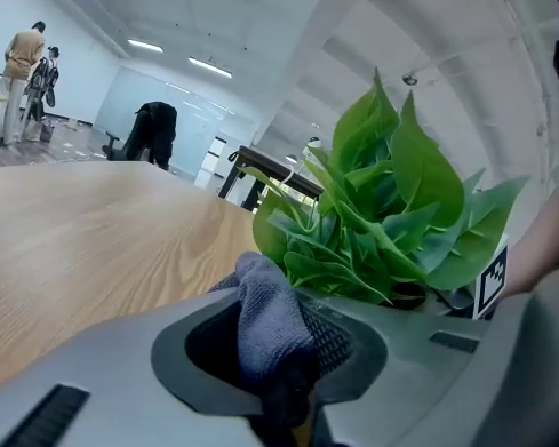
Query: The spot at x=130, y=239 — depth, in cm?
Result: 20.9
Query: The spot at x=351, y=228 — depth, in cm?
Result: 10.6
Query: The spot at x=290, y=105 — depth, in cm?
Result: 469.7
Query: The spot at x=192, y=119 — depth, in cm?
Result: 405.9
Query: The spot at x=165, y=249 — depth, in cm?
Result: 24.0
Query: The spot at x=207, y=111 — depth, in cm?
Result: 413.2
